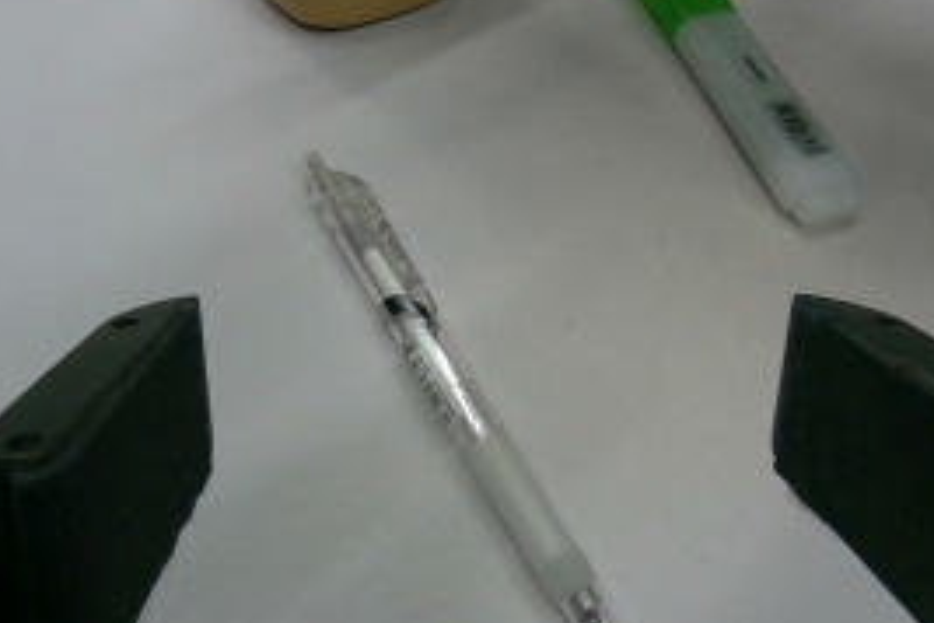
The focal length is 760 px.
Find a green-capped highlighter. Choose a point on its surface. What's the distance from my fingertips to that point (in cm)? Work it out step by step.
Where the fingertips would meet: pixel (502, 327), depth ≈ 11.2 cm
Green-capped highlighter: pixel (746, 82), depth ≈ 23.9 cm
Ahead = object depth - fingertip depth = 23.9 - 11.2 = 12.7 cm
Right of the fingertips ≈ 9.0 cm
Down from the fingertips ≈ -7.0 cm
Straight-line distance = √(ahead² + right² + down²) = √(12.7² + 9.0² + (-7.0)²) = 17.1 cm
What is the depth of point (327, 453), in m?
0.177
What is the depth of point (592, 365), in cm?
19.7
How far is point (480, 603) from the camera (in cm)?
16.3
